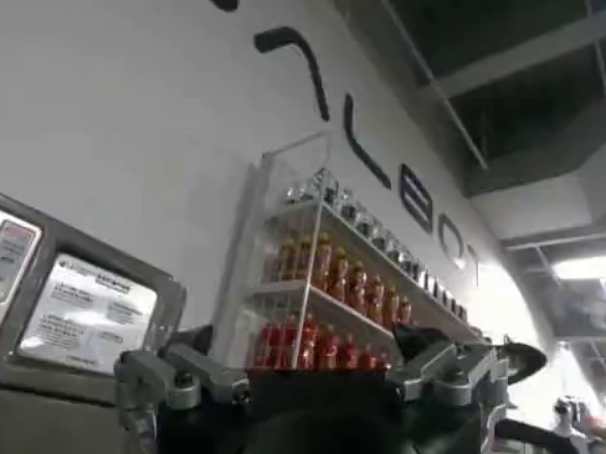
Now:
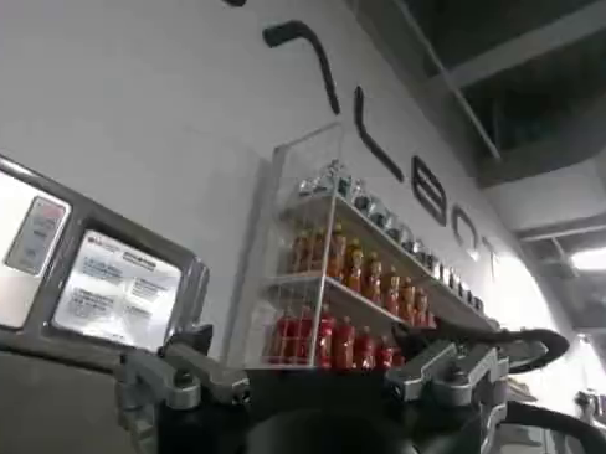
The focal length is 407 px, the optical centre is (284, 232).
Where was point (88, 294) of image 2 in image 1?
[58, 320]
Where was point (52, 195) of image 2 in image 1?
[22, 219]
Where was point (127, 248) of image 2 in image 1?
[100, 271]
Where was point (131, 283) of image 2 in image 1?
[103, 307]
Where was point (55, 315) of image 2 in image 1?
[21, 344]
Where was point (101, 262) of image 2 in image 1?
[72, 286]
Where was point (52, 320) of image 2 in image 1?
[18, 349]
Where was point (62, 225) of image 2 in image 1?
[32, 249]
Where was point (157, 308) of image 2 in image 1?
[130, 332]
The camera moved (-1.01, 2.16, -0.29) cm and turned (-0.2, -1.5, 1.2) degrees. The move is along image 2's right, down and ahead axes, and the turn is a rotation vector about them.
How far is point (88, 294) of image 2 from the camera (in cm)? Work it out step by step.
In image 1: (58, 320)
Lens distortion: small
Without the rotation = (58, 320) rotated by (0.2, 1.5, -1.2) degrees = (74, 322)
Shift in y = 322 - 294 = 28 px
Pixels from centre = 322 - 232 = 90 px
Depth = (focal length * move down - pixels from centre * move ahead) / shift = (407 * 2.16 - 90 * (-0.29)) / 28 = (879.12 - (-26.1)) / 28 = 905.22 / 28 = 32.3 cm
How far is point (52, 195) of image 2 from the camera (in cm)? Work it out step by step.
In image 1: (22, 219)
Lens distortion: small
Without the rotation = (22, 219) rotated by (0.2, 1.5, -1.2) degrees = (37, 223)
Shift in y = 223 - 195 = 28 px
Pixels from centre = 223 - 232 = -9 px
Depth = (focal length * move down - pixels from centre * move ahead) / shift = (407 * 2.16 - (-9) * (-0.29)) / 28 = (879.12 - 2.61) / 28 = 876.51 / 28 = 31.3 cm
